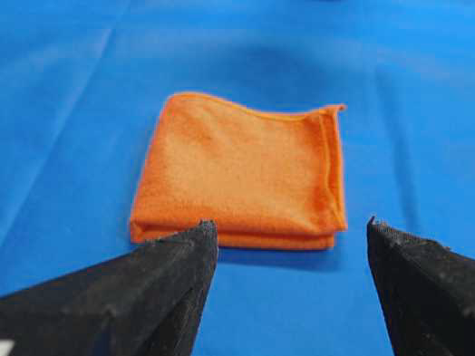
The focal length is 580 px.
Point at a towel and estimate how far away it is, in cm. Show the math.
Location: (238, 167)
Endpoints: (144, 166), (341, 175)
Size in the image = sqrt((341 - 144)^2 + (175 - 166)^2) = 197 px
Actual size: about 14.7 cm
Distance = focal length * actual size / size in the image = 580 * 14.7 / 197 = 43.3 cm
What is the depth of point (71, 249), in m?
0.392
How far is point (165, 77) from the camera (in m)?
0.551
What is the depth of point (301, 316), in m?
0.368
